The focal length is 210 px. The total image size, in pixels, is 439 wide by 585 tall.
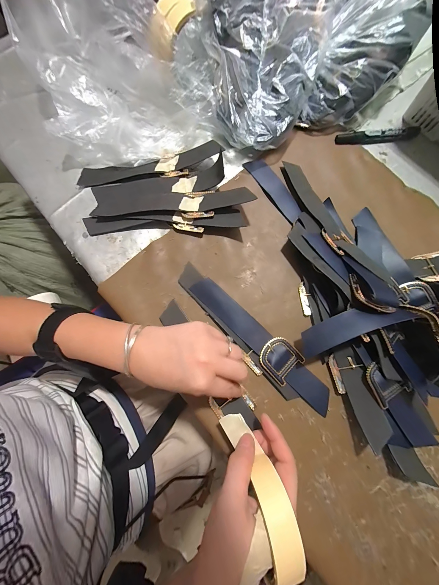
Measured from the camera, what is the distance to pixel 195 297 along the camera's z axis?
295 mm

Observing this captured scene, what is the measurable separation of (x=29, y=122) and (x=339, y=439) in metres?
0.68

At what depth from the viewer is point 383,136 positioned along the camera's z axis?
33.6 cm

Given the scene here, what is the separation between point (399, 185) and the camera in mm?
329

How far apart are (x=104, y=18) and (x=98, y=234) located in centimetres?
27.5

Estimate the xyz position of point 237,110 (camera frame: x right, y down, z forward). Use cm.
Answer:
(2.5, -26.2, 30.3)

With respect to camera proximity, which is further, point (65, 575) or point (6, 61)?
point (6, 61)

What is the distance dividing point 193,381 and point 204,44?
43.0 centimetres

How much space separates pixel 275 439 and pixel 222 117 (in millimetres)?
414

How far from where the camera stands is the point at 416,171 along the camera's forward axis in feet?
1.12

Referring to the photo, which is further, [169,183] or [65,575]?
[169,183]

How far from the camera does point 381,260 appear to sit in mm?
298

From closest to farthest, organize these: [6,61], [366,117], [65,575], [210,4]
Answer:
[65,575], [210,4], [366,117], [6,61]

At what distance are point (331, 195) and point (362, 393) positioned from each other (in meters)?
0.28

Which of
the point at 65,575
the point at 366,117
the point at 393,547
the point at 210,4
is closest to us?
the point at 65,575

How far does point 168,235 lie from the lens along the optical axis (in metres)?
0.31

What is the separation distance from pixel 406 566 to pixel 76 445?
1.322ft

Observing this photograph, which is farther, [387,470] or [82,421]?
[82,421]

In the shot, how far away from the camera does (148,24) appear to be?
28.5 cm

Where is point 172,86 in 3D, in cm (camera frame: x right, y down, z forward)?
(-7.0, -30.7, 31.5)

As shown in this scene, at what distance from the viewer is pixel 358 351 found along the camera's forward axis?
0.26 metres

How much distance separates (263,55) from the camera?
0.959 feet

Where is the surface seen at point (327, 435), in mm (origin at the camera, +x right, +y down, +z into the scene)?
(132, 176, 259)
